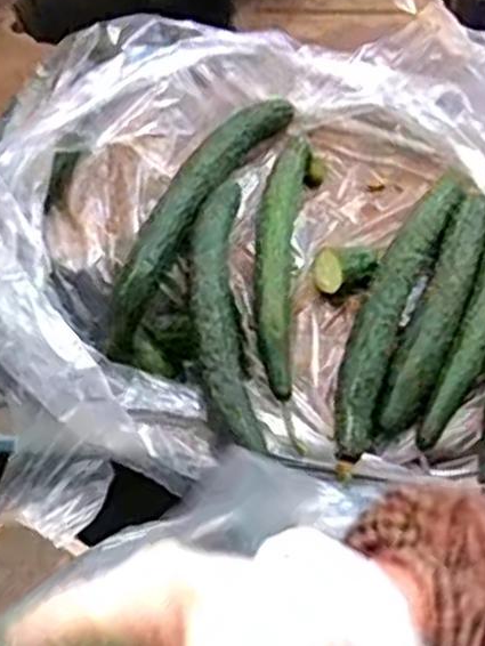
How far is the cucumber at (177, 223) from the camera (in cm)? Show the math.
Opposite edges: (281, 98), (108, 349)
Actual size ≈ 26.3 cm
Size in pixels = √((281 − 108)² + (349 − 98)²) = 305 px
Focal length ≈ 840 px
Depth = focal length × actual size ÷ size in pixels = 840 × 26.3 ÷ 305 = 72.4 cm
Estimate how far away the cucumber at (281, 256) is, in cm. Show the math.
Opposite edges: (294, 136), (272, 393)
Actual size ≈ 21.4 cm
Size in pixels = √((294 − 272)² + (393 − 136)²) = 258 px
Depth = focal length × actual size ÷ size in pixels = 840 × 21.4 ÷ 258 = 69.7 cm
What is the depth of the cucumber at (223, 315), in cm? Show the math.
Opposite edges: (219, 184), (247, 448)
Actual size ≈ 20.9 cm
Size in pixels = √((247 − 219)² + (448 − 184)²) = 265 px
Depth = focal length × actual size ÷ size in pixels = 840 × 20.9 ÷ 265 = 66.2 cm
